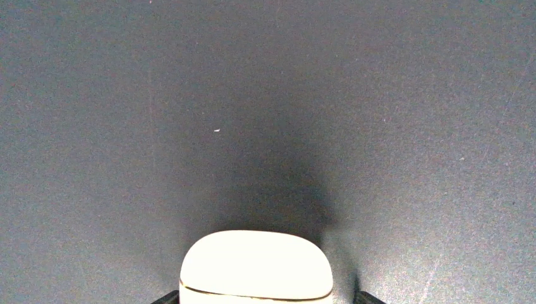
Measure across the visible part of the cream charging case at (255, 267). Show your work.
Physical size ≈ 5.0 cm
Endpoints: (181, 267), (330, 267)
Apparent size = 330 − 181 = 149 px
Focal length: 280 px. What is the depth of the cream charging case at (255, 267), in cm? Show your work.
Depth = focal length × physical size / apparent size = 280 × 5.0 / 149 = 9.4 cm
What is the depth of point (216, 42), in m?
0.095
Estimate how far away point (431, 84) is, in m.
0.092
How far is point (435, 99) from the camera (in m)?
0.093
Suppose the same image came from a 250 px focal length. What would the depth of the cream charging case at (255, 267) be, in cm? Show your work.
Depth = focal length × physical size / apparent size = 250 × 5.0 / 149 = 8.4 cm
